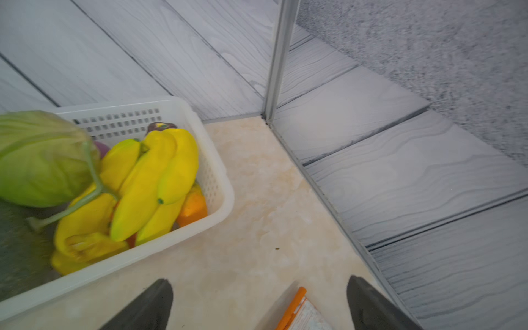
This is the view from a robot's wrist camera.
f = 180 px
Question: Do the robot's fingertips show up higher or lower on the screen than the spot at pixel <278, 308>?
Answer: higher

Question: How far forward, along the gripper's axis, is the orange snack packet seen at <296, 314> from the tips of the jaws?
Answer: 7.8 cm

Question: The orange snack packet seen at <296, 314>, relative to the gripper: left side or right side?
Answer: right

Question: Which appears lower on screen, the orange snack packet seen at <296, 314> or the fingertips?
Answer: the orange snack packet seen at <296, 314>

